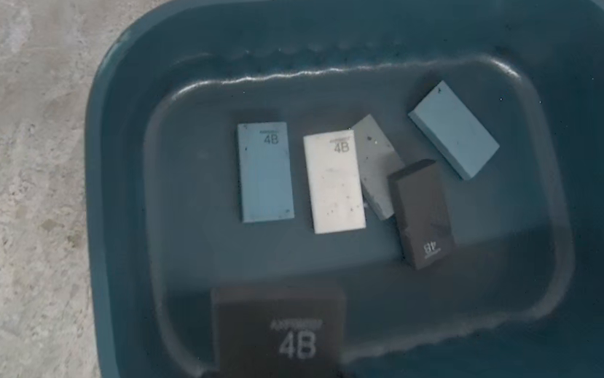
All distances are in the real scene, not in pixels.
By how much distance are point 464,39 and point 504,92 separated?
3.9cm

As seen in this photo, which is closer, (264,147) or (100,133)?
(100,133)

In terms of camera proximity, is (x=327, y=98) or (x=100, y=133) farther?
(x=327, y=98)

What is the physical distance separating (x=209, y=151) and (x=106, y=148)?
0.067 meters

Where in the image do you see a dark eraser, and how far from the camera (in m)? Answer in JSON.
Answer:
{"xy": [423, 222], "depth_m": 0.243}

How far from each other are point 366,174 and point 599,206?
120mm

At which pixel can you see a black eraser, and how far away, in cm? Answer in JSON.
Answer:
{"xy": [278, 330], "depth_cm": 9.4}

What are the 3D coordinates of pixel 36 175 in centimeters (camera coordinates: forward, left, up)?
(22.4, 12.3, 0.6)

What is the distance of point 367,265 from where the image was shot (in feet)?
0.829

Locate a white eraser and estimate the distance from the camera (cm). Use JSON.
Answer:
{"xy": [334, 182], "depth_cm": 23.5}

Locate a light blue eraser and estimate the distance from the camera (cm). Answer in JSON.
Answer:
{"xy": [265, 172], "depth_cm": 23.4}

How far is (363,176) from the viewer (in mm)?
245

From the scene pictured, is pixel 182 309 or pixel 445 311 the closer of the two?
pixel 182 309

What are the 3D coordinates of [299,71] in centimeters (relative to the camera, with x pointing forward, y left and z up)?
(24.8, 0.2, 5.7)

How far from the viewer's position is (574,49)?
245 mm

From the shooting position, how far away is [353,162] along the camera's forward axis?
0.235m

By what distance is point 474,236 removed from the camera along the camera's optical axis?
26.7 centimetres

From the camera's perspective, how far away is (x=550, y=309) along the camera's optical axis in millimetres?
269

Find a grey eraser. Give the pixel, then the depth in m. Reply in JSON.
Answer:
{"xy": [377, 152], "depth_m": 0.247}

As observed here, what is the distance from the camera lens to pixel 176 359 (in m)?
0.226

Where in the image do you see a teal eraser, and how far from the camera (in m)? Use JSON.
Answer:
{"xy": [453, 129], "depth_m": 0.258}

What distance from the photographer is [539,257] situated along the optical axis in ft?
0.901
